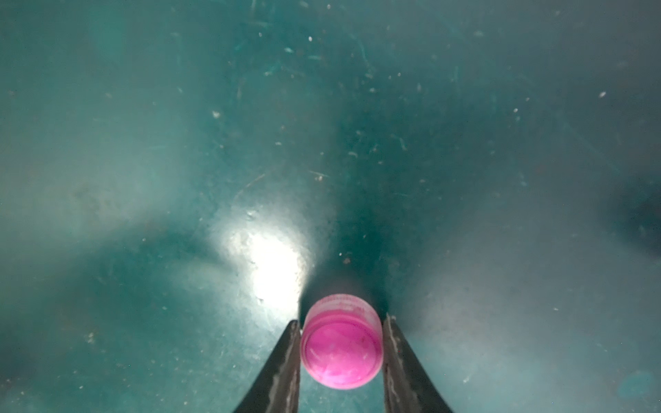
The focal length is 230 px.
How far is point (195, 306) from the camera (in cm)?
10.2
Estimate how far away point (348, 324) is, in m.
0.083
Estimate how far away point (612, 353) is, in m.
0.093
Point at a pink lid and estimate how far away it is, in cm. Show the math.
Location: (343, 334)
Edges: (301, 341), (382, 341)
Apparent span = 382 − 301 = 81 px
True span ≈ 2.9 cm
Depth = focal length × true span / apparent span = 230 × 2.9 / 81 = 8.2 cm
